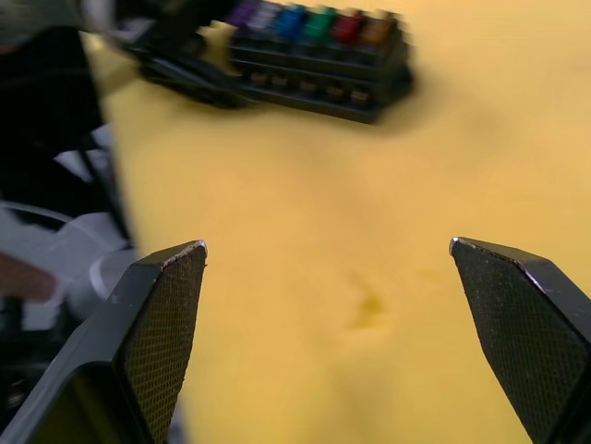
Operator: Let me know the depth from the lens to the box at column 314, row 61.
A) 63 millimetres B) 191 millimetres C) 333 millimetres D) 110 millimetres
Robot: B) 191 millimetres
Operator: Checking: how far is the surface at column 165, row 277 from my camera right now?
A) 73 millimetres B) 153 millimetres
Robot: A) 73 millimetres
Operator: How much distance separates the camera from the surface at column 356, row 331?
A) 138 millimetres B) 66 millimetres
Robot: A) 138 millimetres
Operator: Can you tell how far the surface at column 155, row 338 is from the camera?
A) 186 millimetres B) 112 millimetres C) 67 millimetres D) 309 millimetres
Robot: C) 67 millimetres
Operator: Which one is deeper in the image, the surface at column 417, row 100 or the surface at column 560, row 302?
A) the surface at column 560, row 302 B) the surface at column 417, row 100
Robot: B) the surface at column 417, row 100
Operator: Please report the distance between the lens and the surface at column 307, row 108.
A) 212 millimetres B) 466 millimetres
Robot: A) 212 millimetres
